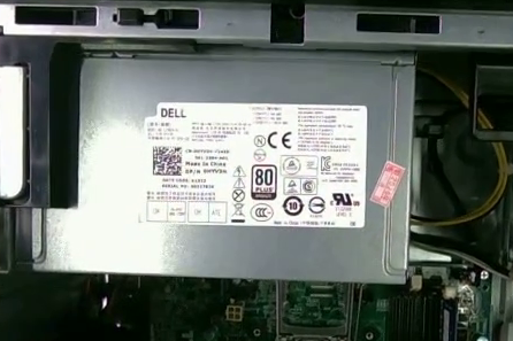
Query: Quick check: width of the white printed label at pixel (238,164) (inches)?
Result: 1.7in
